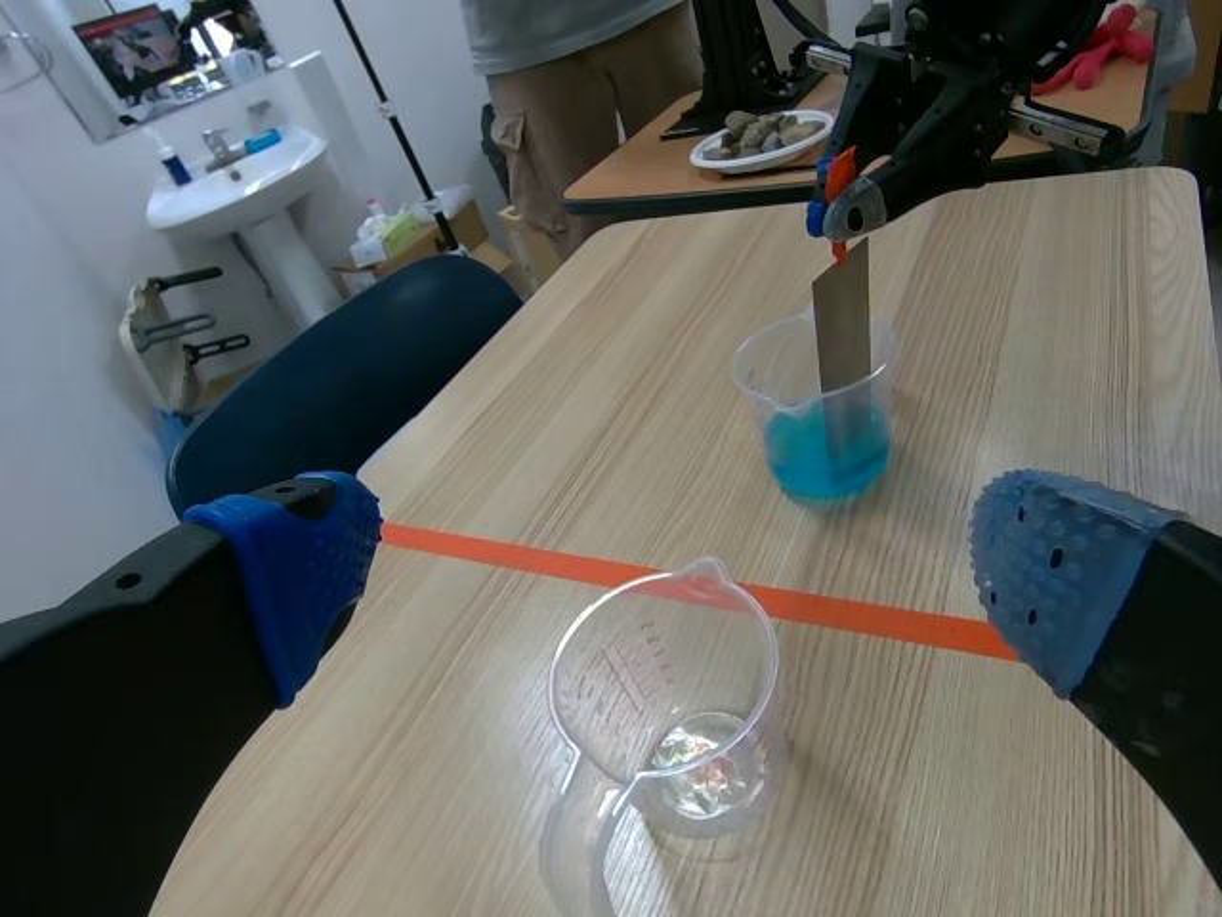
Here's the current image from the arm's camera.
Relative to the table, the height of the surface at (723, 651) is 4 cm.
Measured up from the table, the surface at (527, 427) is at 0 cm.
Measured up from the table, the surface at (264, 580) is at 28 cm.
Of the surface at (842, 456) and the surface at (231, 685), the surface at (231, 685) is higher.
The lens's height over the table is 33 cm.
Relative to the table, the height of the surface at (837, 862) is 0 cm.
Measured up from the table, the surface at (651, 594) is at 8 cm.
